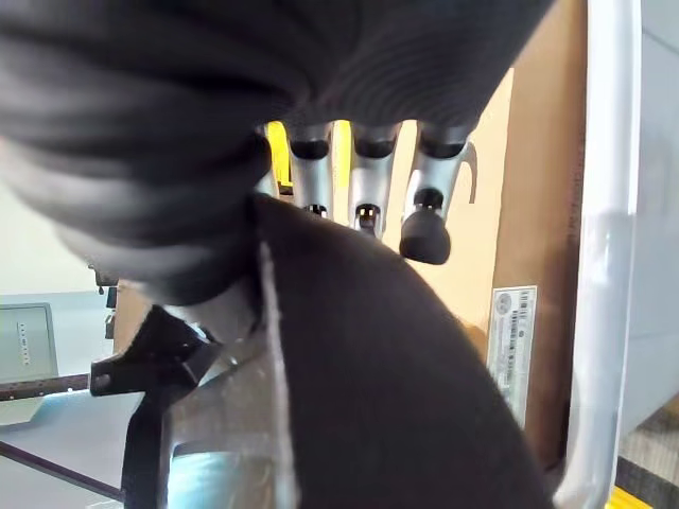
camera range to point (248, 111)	5 cm
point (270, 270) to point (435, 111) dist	7 cm
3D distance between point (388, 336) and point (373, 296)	1 cm
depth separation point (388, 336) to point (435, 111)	3 cm
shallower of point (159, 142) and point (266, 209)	point (159, 142)
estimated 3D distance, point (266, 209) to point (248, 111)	2 cm
